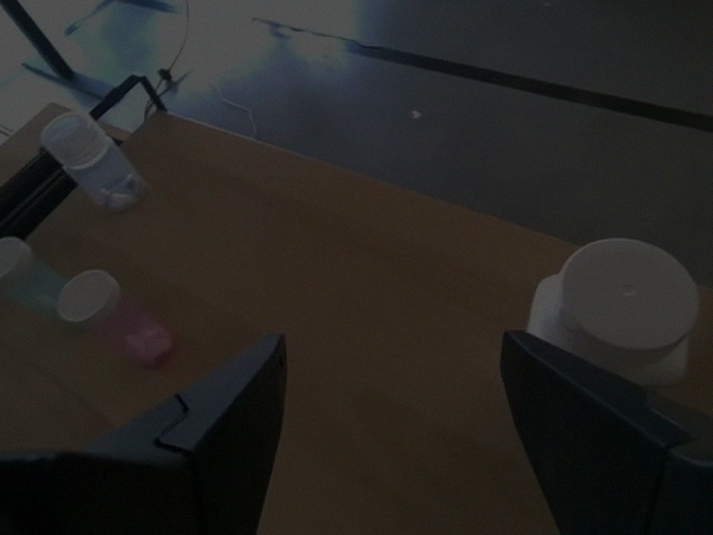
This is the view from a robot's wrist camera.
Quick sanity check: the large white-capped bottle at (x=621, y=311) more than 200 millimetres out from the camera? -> No.
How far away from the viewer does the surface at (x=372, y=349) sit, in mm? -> ~241 millimetres.
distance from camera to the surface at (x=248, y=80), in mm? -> ~1990 millimetres.
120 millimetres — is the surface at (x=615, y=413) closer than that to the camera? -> Yes.
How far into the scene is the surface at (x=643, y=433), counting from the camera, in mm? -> ~62 millimetres.
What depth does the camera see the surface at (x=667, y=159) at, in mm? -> ~1451 millimetres.
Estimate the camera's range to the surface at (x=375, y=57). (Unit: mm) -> ~1932 millimetres.
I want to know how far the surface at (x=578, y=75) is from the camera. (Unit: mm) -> ~1707 millimetres.
